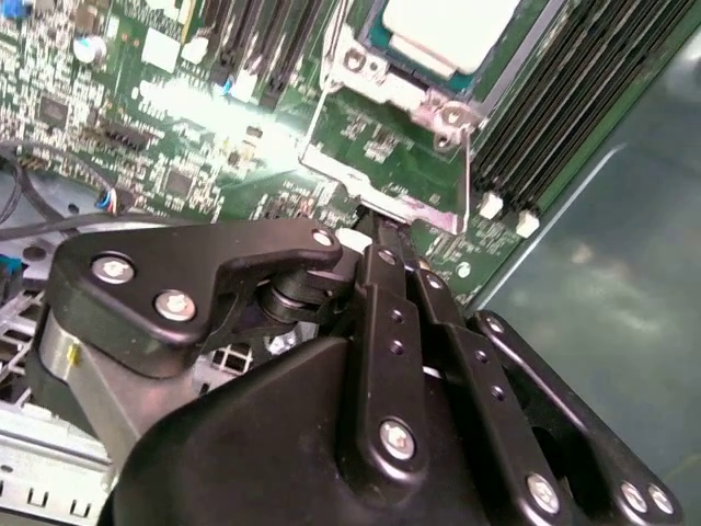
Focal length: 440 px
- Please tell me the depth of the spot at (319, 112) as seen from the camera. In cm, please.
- 18.6 cm
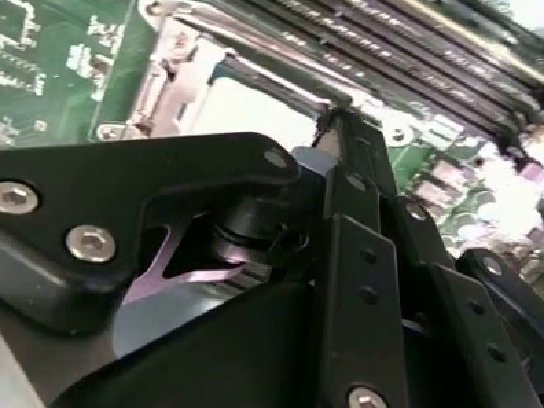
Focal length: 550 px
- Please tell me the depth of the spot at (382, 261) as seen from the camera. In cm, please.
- 9.4 cm
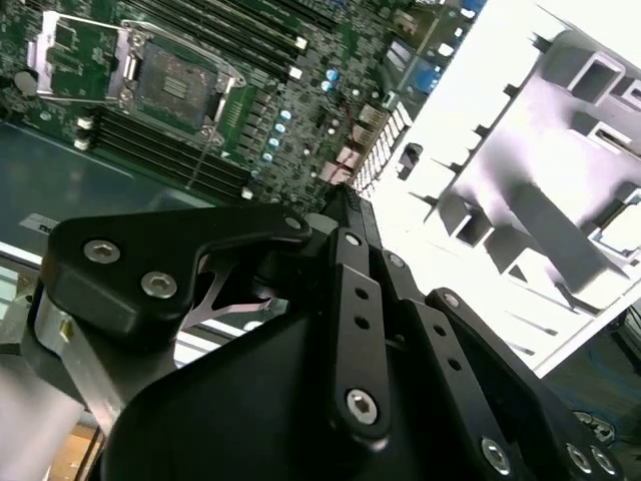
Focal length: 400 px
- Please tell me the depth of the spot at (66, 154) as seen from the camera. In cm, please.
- 34.7 cm
